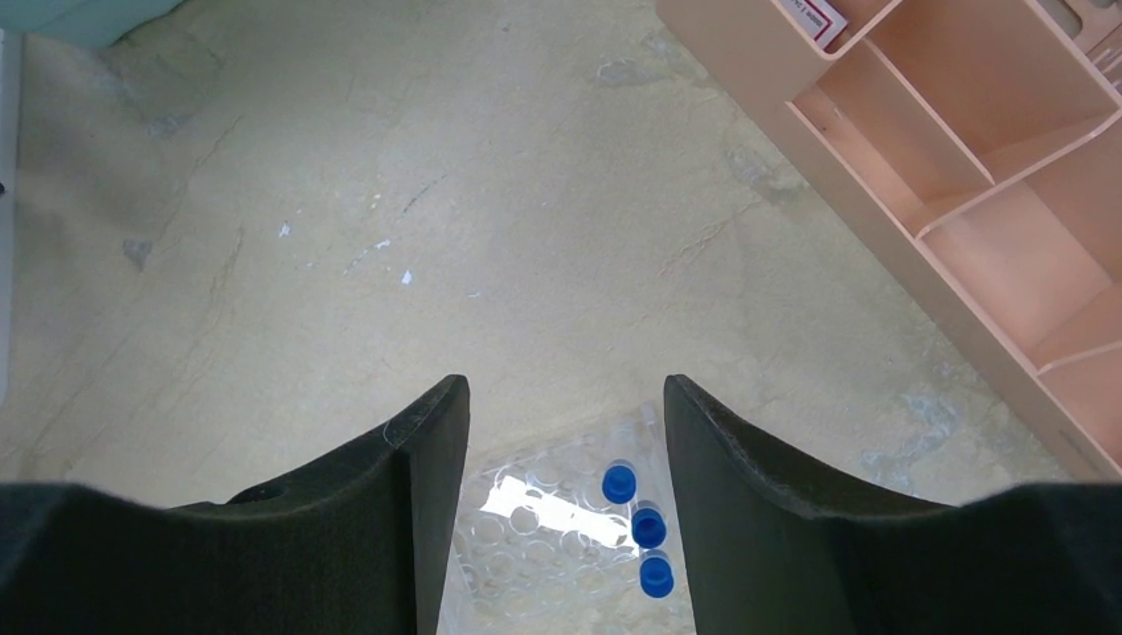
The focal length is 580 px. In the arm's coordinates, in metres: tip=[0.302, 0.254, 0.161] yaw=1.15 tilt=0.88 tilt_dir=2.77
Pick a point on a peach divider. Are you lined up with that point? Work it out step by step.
Peach divider: pixel (953, 172)
Going straight down, the gripper lands at: (586, 351)
Error right in the image ~ 0.155 m
Error up in the image ~ 0.078 m
Image right, in the arm's axes = (cos(yaw), sin(yaw)) = (cos(1.15), sin(1.15)) = (0.408, 0.913)
Image up, in the arm's axes = (-sin(yaw), cos(yaw)) = (-0.913, 0.408)
Move = error right * image right + error up * image up = 0.155 * (0.408, 0.913) + 0.078 * (-0.913, 0.408) = (-0.008, 0.173) m
New position = tip + move = (0.302, 0.254) + (-0.008, 0.173) = (0.294, 0.427) m
Distance to move = sqrt((-0.008)**2 + 0.173**2) = 0.173 m
Lined up (within 0.02 m)? 0.173 >= 0.02, so no
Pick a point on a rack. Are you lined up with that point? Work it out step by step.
Rack: pixel (556, 536)
Going straight down, the gripper lands at: (586, 351)
Error right in the image ~ -0.017 m
Error up in the image ~ -0.100 m
Image right, in the arm's axes = (cos(yaw), sin(yaw)) = (cos(1.15), sin(1.15)) = (0.408, 0.913)
Image up, in the arm's axes = (-sin(yaw), cos(yaw)) = (-0.913, 0.408)
Move = error right * image right + error up * image up = -0.017 * (0.408, 0.913) + (-0.100) * (-0.913, 0.408) = (0.084, -0.056) m
New position = tip + move = (0.302, 0.254) + (0.084, -0.056) = (0.386, 0.198) m
Distance to move = sqrt(0.084**2 + (-0.056)**2) = 0.101 m
Lined up (within 0.02 m)? 0.101 >= 0.02, so no
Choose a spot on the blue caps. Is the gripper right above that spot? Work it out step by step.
Blue caps: pixel (635, 527)
Going straight down, the gripper lands at: (586, 351)
Error right in the image ~ 0.026 m
Error up in the image ~ -0.092 m
Image right, in the arm's axes = (cos(yaw), sin(yaw)) = (cos(1.15), sin(1.15)) = (0.408, 0.913)
Image up, in the arm's axes = (-sin(yaw), cos(yaw)) = (-0.913, 0.408)
Move = error right * image right + error up * image up = 0.026 * (0.408, 0.913) + (-0.092) * (-0.913, 0.408) = (0.095, -0.014) m
New position = tip + move = (0.302, 0.254) + (0.095, -0.014) = (0.397, 0.240) m
Distance to move = sqrt(0.095**2 + (-0.014)**2) = 0.096 m
Lined up (within 0.02 m)? 0.096 >= 0.02, so no
